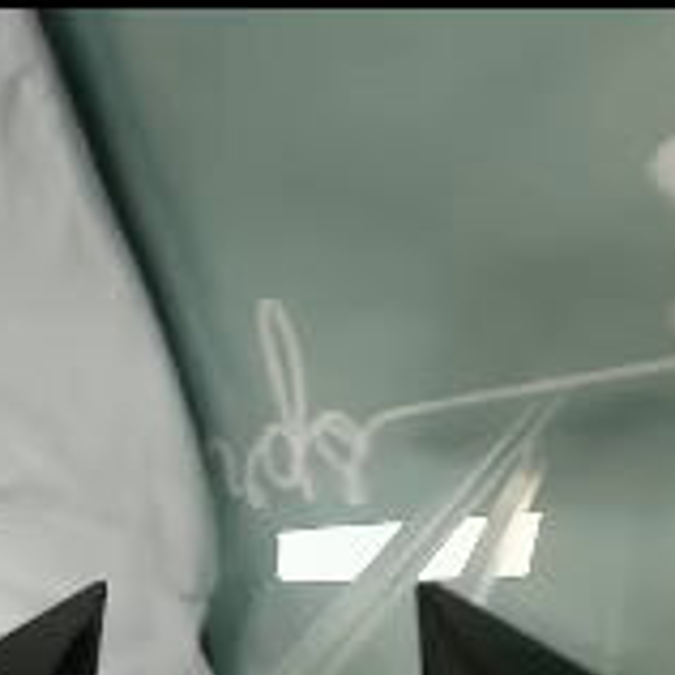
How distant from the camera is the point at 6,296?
0.259m

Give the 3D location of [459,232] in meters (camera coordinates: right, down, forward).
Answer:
(0.020, -0.018, 0.171)

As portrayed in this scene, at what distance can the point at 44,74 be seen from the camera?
206mm

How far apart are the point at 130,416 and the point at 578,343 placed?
13.0 centimetres

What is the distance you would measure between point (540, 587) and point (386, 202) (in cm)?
8.6

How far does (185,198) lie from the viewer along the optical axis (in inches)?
7.99

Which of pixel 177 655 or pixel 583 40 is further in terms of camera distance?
pixel 177 655

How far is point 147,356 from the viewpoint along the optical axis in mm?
237

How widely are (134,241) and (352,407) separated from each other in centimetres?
6.2

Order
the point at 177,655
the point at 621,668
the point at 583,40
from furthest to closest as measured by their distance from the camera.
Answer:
the point at 177,655 > the point at 621,668 > the point at 583,40

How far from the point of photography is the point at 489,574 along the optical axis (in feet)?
0.683

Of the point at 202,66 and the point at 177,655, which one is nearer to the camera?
the point at 202,66

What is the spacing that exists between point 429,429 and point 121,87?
0.302 feet

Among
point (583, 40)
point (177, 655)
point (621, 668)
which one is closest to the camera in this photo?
point (583, 40)

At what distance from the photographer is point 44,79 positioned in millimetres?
207

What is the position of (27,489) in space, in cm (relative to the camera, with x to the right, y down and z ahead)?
(-10.1, 4.9, 31.0)

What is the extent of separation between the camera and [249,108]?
0.598 ft

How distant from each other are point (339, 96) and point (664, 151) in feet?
0.177

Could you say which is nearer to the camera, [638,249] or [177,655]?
[638,249]

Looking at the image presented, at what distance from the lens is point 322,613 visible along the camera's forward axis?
0.249 meters

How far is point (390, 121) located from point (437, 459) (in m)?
0.069

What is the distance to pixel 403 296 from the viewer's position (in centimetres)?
18.4

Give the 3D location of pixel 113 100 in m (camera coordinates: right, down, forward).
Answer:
(-0.046, -0.048, 0.201)
